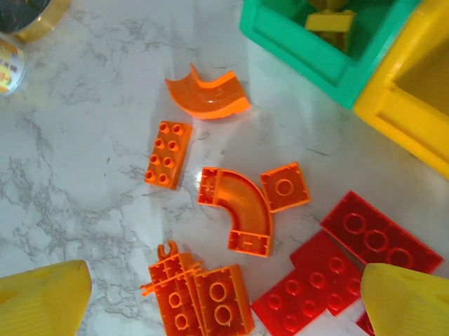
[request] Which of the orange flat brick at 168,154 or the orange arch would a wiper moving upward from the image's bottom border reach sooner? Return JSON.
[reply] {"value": "the orange flat brick"}
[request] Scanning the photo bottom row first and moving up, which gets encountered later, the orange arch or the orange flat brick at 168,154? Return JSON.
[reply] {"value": "the orange arch"}
